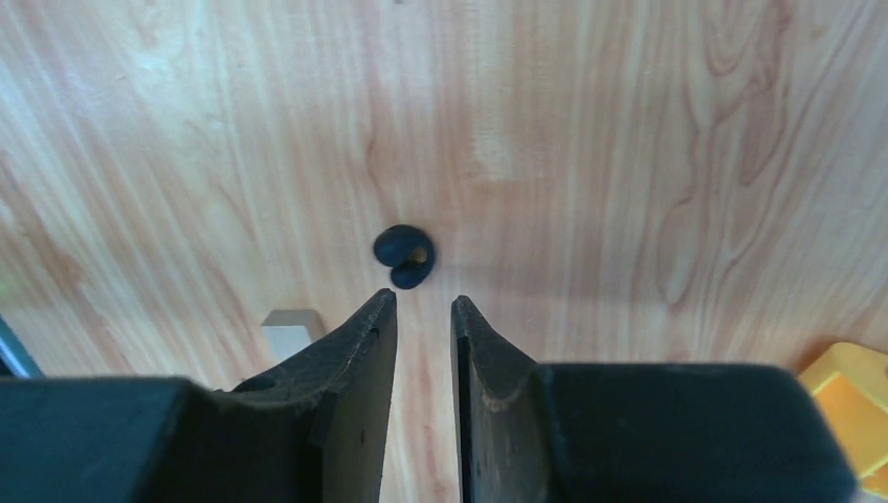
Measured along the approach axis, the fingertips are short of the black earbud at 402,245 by 0.03 m.
